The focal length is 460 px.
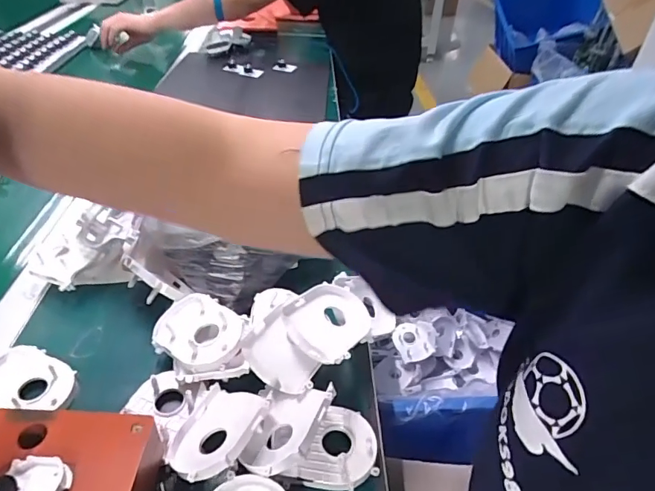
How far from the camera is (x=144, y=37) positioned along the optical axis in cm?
105.3

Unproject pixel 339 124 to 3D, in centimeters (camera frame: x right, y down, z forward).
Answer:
(0.7, -6.8, 25.9)

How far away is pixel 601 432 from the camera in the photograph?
0.20 metres

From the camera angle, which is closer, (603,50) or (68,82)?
(68,82)

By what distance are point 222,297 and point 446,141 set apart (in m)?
0.31

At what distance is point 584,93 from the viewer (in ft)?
0.67

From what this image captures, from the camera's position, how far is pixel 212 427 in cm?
36.7

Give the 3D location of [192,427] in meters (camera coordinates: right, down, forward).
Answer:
(-0.110, 0.148, 0.372)

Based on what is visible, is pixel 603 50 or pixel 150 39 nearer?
pixel 150 39

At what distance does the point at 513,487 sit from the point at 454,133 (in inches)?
6.67

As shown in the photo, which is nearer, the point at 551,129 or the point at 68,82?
the point at 551,129

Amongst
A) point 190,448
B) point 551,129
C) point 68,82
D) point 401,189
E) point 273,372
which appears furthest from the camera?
point 273,372

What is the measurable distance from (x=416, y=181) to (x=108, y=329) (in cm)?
36.9

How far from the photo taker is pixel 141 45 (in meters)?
1.08

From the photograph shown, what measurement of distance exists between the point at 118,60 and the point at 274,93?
38.4cm

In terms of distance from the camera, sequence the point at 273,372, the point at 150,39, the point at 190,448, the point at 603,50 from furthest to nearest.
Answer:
the point at 603,50
the point at 150,39
the point at 273,372
the point at 190,448

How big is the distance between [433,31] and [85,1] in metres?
1.64

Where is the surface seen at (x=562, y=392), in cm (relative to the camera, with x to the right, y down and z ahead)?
(10.0, 6.3, 20.0)

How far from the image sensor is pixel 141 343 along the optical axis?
454 millimetres

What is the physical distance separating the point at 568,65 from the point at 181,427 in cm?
157.4

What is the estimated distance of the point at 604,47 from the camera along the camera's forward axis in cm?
145.8

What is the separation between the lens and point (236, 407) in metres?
0.38

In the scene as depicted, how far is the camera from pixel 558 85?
0.711 ft
